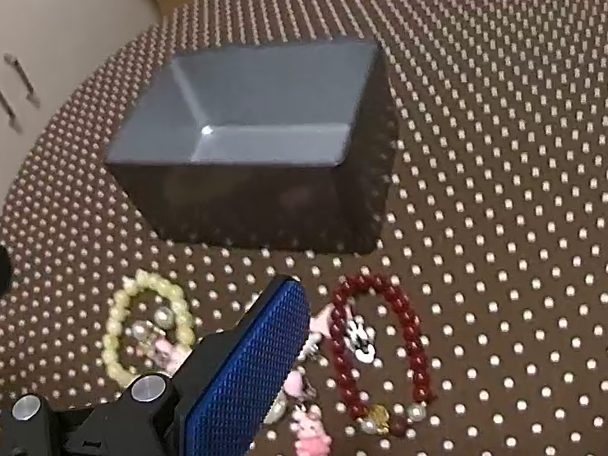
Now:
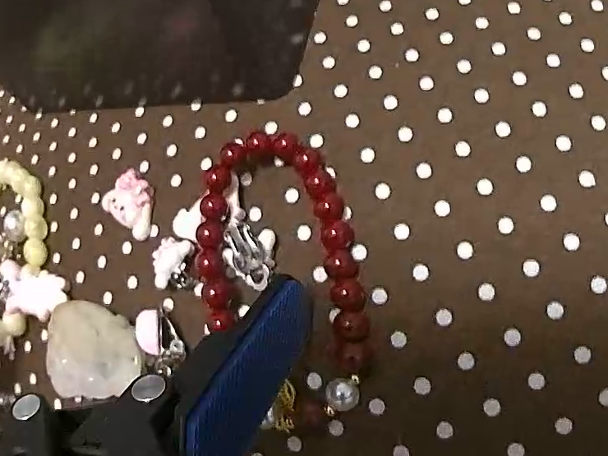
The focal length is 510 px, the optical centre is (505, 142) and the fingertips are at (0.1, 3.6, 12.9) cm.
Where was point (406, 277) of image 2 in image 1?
[452, 353]
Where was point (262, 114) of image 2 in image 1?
[358, 262]
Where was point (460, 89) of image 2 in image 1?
[479, 253]
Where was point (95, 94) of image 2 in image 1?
[224, 235]
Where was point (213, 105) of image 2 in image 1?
[323, 255]
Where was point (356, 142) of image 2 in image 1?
[419, 282]
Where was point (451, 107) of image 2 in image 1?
[475, 263]
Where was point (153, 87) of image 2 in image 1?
[275, 237]
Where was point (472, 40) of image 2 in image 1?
[485, 225]
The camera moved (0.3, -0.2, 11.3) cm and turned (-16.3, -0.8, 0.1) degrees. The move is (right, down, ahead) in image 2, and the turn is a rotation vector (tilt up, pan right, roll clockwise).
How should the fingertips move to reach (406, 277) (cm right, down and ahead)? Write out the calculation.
In image 1: (452, 353)
Lens distortion: too large to triangulate
Estimated depth: about 11.9 cm
Right of the camera: about -2.4 cm
Down from the camera: about 3.3 cm
Offset = (right, down, depth) - fingertips = (-2.4, 3.3, 11.9) - (0.1, 3.6, 12.9) = (-2.5, -0.3, -1.0) cm
Between the fingers? maybe
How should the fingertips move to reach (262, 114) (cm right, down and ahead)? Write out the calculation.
In image 1: (358, 262)
Lens distortion: too large to triangulate
Estimated depth: about 14.3 cm
Right of the camera: about -7.4 cm
Down from the camera: about -0.8 cm
Offset = (right, down, depth) - fingertips = (-7.4, -0.8, 14.3) - (0.1, 3.6, 12.9) = (-7.5, -4.4, 1.4) cm
Between the fingers? no
